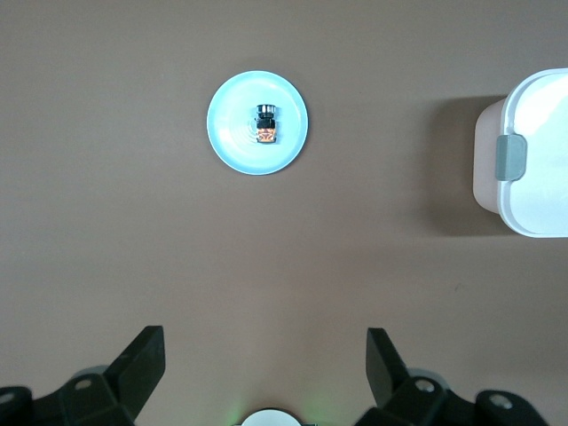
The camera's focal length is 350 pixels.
Prompt: From the camera, how far is the spot at pixel (225, 402)? (Unit: cm) Format: JSON
Response: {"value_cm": 74}

Prompt: From the camera, how far is the switch at (265, 124)? (Unit: cm) Format: JSON
Response: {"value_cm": 62}

Prompt: From the camera, how far is the spot at pixel (258, 248)? (Unit: cm) Format: JSON
Response: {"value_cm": 68}

Prompt: From the camera, how far is the spot at pixel (362, 36)? (Unit: cm) Format: JSON
Response: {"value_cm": 61}

Prompt: From the camera, how far is the spot at pixel (138, 346)? (Unit: cm) Format: JSON
Response: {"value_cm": 13}

Prompt: From the camera, how far is the spot at pixel (239, 130)? (Unit: cm) Format: JSON
Response: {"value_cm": 64}

Prompt: Estimate the camera's range to the spot at pixel (81, 96). (Unit: cm) Format: JSON
Response: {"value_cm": 65}

Prompt: quick q: the spot at pixel (484, 313) under 45 centimetres from the cam? Format: JSON
Response: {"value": false}

